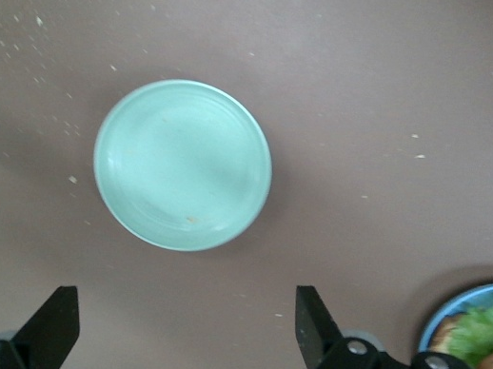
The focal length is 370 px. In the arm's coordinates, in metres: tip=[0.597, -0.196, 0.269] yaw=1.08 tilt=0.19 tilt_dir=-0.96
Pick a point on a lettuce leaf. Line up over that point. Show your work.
Lettuce leaf: pixel (482, 333)
Spot straight below the gripper: (222, 148)
Gap right in the image ≈ 0.302 m
Gap up in the image ≈ -0.215 m
Image right, in the arm's axes = (cos(yaw), sin(yaw)) = (cos(1.08), sin(1.08)) = (0.471, 0.882)
Image up, in the arm's axes = (-sin(yaw), cos(yaw)) = (-0.882, 0.471)
Move = gap right × image right + gap up × image up = 0.302 × (0.471, 0.882) + (-0.215) × (-0.882, 0.471) = (0.332, 0.165) m
Target = tip + move = (0.597, -0.196) + (0.332, 0.165) = (0.929, -0.031) m
Length of the move = √(0.332² + 0.165²) = 0.371 m
Already lined up (within 0.02 m)? 0.371 ≥ 0.02, so no
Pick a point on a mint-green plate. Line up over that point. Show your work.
Mint-green plate: pixel (184, 165)
Spot straight below the gripper: (222, 148)
Gap right in the image ≈ -0.046 m
Gap up in the image ≈ -0.021 m
Image right, in the arm's axes = (cos(yaw), sin(yaw)) = (cos(1.08), sin(1.08)) = (0.471, 0.882)
Image up, in the arm's axes = (-sin(yaw), cos(yaw)) = (-0.882, 0.471)
Move = gap right × image right + gap up × image up = -0.046 × (0.471, 0.882) + (-0.021) × (-0.882, 0.471) = (-0.003, -0.050) m
Target = tip + move = (0.597, -0.196) + (-0.003, -0.050) = (0.594, -0.246) m
Length of the move = √((-0.003)² + (-0.050)²) = 0.050 m
Already lined up (within 0.02 m)? 0.050 ≥ 0.02, so no
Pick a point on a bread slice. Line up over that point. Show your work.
Bread slice: pixel (440, 340)
Spot straight below the gripper: (222, 148)
Gap right in the image ≈ 0.261 m
Gap up in the image ≈ -0.234 m
Image right, in the arm's axes = (cos(yaw), sin(yaw)) = (cos(1.08), sin(1.08)) = (0.471, 0.882)
Image up, in the arm's axes = (-sin(yaw), cos(yaw)) = (-0.882, 0.471)
Move = gap right × image right + gap up × image up = 0.261 × (0.471, 0.882) + (-0.234) × (-0.882, 0.471) = (0.329, 0.120) m
Target = tip + move = (0.597, -0.196) + (0.329, 0.120) = (0.926, -0.076) m
Length of the move = √(0.329² + 0.120²) = 0.350 m
Already lined up (within 0.02 m)? 0.350 ≥ 0.02, so no
